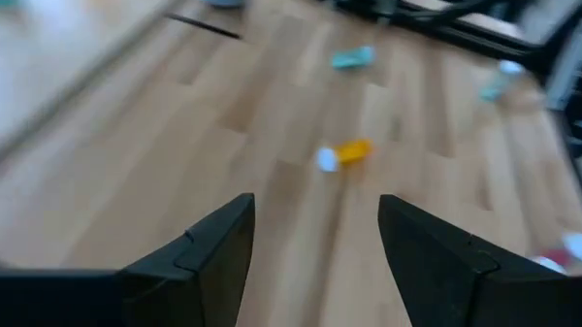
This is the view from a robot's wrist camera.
Which direction, left or right, aligns the end effector with the white cap at (x=327, y=162)?
right
Robot self-check: advance 12cm in gripper direction; still short of the white cap at (x=327, y=162)?
yes
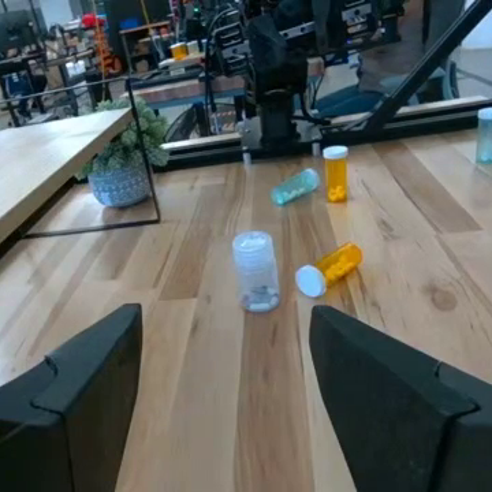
Which direction, left or right, aligns the end effector with the orange bottle at (x=317, y=275)?
right
Robot self-check: advance 40cm in gripper direction; still short of the orange bottle at (x=317, y=275)?
no
